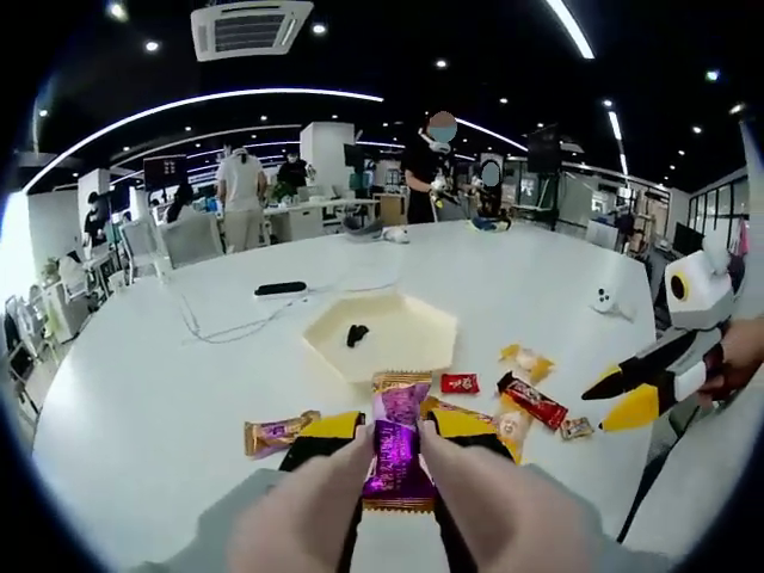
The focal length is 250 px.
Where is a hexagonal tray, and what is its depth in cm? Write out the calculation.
Pixel: (436, 325)
Endpoints: (312, 346), (457, 322)
Size in pixels = √((457 − 312)² + (346 − 322)²) = 147 px
True size ≈ 20.7 cm
Depth = focal length × true size ÷ size in pixels = 250 × 20.7 ÷ 147 = 35.2 cm
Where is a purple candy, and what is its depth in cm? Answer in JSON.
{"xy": [395, 451], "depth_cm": 10.2}
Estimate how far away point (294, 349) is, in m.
0.34
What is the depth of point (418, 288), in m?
0.54
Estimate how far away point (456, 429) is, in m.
0.09
